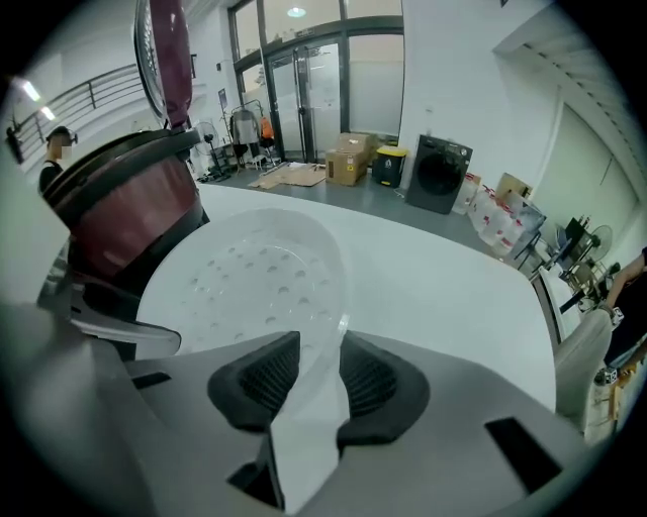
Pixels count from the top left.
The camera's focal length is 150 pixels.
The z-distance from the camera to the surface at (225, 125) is 234 centimetres.
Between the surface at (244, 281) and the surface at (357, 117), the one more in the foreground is the surface at (244, 281).
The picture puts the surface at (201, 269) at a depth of 16 centimetres.
